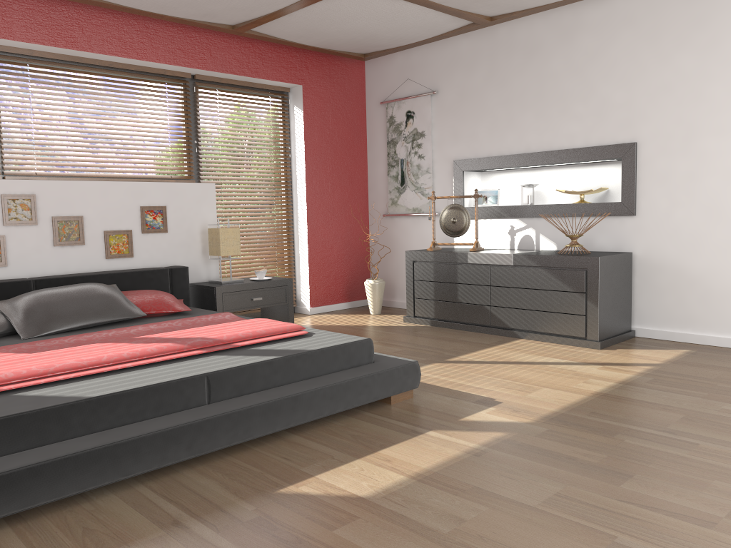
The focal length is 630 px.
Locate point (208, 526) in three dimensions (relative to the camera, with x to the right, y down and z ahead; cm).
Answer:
(-47, 76, 190)

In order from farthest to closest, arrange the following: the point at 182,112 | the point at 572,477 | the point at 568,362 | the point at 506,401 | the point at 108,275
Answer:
the point at 182,112
the point at 108,275
the point at 568,362
the point at 506,401
the point at 572,477

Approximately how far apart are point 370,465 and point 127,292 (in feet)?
7.94

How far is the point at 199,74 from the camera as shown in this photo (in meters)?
5.20

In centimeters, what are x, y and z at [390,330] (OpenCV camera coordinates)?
(20, 45, 503)

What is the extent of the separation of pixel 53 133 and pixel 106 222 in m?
0.73

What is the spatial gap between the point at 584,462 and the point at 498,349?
1908mm

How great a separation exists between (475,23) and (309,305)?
2817 mm

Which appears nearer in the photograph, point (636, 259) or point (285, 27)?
point (636, 259)

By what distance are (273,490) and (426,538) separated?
23.2 inches

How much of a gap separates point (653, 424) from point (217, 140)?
13.3ft

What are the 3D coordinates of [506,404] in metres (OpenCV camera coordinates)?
(0.67, 0.62, 3.01)

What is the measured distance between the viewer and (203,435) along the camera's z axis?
2.32 metres

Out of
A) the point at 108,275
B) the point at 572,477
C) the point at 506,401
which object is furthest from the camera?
the point at 108,275

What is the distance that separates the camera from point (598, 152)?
460 cm

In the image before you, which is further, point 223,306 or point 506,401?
point 223,306

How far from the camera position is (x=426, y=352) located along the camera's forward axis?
4.17 meters

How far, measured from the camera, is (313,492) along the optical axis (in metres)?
2.10

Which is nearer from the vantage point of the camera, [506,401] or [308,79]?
[506,401]

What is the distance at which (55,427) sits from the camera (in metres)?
2.11

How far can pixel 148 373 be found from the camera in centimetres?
252

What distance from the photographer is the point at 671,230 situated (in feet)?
14.1

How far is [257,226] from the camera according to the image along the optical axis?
5683 mm
